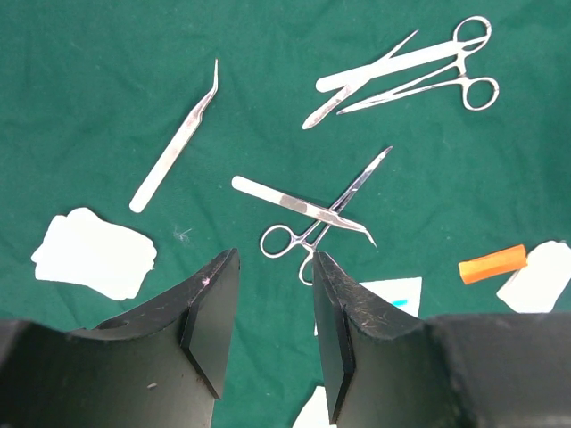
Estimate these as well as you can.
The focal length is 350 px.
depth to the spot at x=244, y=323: 0.290 m.
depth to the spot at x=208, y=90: 0.234 m.
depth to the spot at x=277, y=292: 0.286 m.
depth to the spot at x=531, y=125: 0.273 m.
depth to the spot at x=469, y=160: 0.275 m.
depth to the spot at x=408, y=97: 0.254 m.
